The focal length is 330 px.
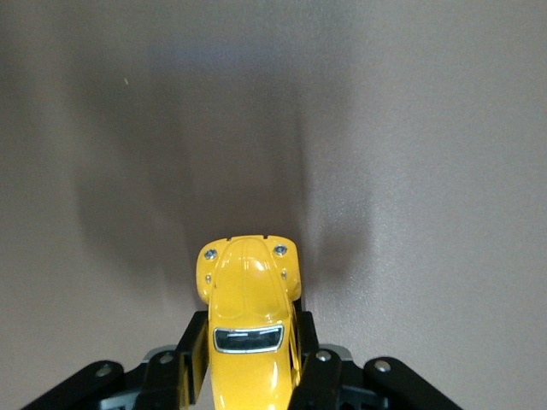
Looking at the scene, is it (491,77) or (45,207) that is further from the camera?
(45,207)

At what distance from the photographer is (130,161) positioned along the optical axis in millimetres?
152

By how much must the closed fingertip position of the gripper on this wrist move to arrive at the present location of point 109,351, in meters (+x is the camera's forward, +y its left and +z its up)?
(0.007, 0.075, -0.016)

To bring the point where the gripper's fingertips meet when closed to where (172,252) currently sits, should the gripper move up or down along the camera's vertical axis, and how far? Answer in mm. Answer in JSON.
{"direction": "up", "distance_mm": 38}

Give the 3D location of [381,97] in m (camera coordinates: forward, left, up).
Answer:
(0.141, -0.045, 0.047)

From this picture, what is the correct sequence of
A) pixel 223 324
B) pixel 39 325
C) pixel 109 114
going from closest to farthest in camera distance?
pixel 223 324 < pixel 109 114 < pixel 39 325

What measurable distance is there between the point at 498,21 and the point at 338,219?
10.4 cm

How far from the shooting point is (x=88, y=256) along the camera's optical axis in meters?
0.162

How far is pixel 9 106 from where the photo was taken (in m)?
0.149

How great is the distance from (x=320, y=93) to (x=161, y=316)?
13.1cm

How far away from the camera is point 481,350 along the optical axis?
0.160 meters

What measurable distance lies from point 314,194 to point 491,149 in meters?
0.079

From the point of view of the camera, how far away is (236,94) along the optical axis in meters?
0.144

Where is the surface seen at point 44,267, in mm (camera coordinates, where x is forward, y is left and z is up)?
(163, 115, -31)

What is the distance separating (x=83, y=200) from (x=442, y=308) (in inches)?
7.06

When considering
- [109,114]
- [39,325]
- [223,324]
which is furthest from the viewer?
[39,325]

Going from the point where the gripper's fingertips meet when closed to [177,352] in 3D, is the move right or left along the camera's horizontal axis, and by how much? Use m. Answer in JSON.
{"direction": "left", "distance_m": 0.025}

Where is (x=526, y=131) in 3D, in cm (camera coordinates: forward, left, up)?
(14.0, -10.8, 3.2)

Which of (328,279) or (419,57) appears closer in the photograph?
(419,57)

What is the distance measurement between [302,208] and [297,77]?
5.8 centimetres

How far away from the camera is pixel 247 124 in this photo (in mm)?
146

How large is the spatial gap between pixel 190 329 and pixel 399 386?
3.33 inches

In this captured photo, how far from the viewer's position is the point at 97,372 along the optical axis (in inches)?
4.12

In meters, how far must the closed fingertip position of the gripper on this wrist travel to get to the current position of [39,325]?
0.111

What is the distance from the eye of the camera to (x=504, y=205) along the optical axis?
14.7 centimetres

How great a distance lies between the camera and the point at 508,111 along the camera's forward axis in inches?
5.48

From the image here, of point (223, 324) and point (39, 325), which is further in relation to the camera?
point (39, 325)
